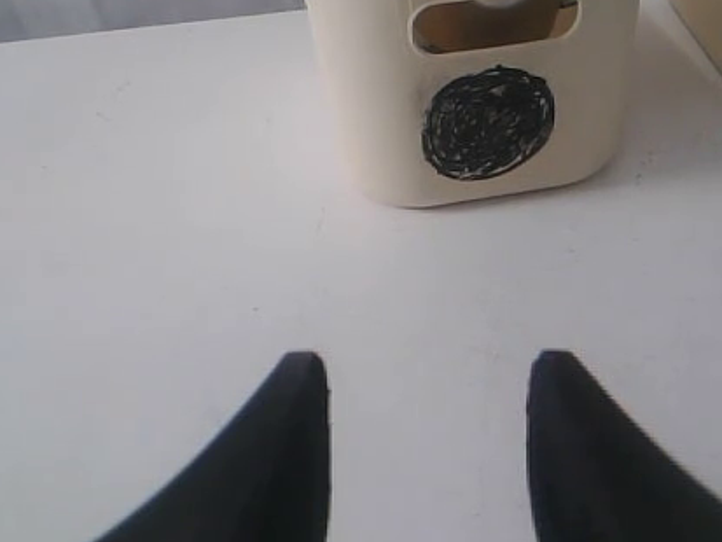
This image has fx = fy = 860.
| the circle bin at pixel (471, 32) offset from gripper (L/R) | 2.9 centimetres right. |
| the circle bin at pixel (471, 32) observed depth | 46.4 centimetres. |
